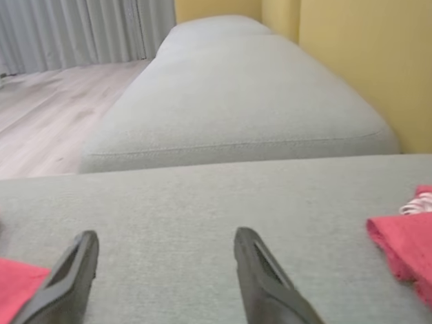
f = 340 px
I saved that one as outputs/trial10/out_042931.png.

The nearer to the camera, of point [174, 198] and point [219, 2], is point [174, 198].
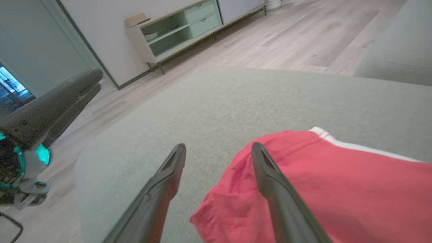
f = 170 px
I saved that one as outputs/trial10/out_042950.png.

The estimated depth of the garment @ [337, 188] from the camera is 0.11 m.
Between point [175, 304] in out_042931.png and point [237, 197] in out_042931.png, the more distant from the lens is point [237, 197] in out_042931.png.
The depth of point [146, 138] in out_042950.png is 0.32 m.
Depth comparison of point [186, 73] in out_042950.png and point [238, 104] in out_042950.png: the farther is point [186, 73] in out_042950.png.
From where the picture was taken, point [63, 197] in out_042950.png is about 0.89 m away.
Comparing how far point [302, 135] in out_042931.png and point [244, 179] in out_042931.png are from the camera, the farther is point [302, 135] in out_042931.png.
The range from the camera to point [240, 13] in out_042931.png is 2.64 m.
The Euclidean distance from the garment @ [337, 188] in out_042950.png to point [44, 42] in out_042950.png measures 3.05 m.
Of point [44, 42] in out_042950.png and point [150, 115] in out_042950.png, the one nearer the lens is point [150, 115] in out_042950.png.
